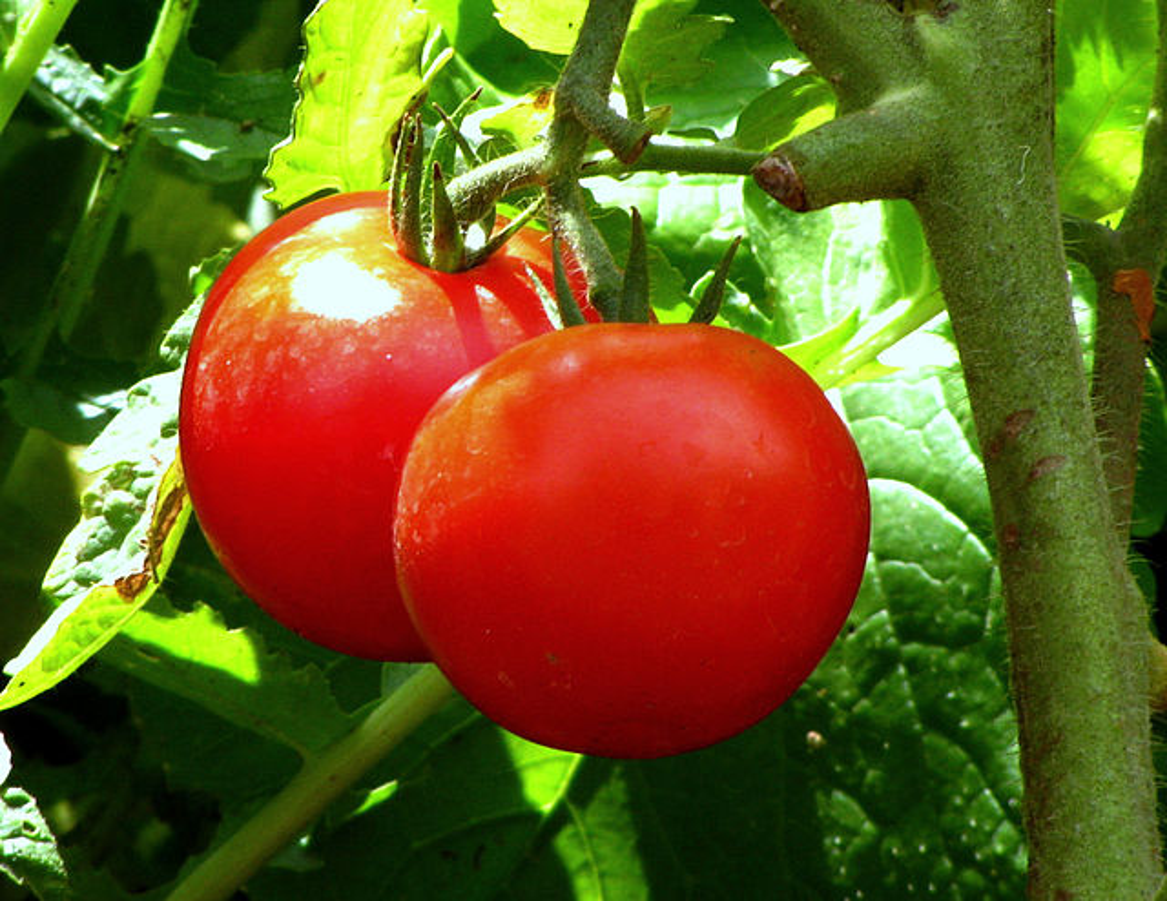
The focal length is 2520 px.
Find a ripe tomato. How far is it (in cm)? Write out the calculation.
Position in the image: (631, 537)
Edges: (402, 577), (865, 493)
Size in the image = sqrt((865 - 402)**2 + (577 - 493)**2) = 471 px
Real size ~ 6.4 cm
Distance from the camera = focal length * real size / size in the image = 2520 * 6.4 / 471 = 34.2 cm
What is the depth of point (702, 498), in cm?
33.7
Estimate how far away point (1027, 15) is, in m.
0.342
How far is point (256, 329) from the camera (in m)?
0.373
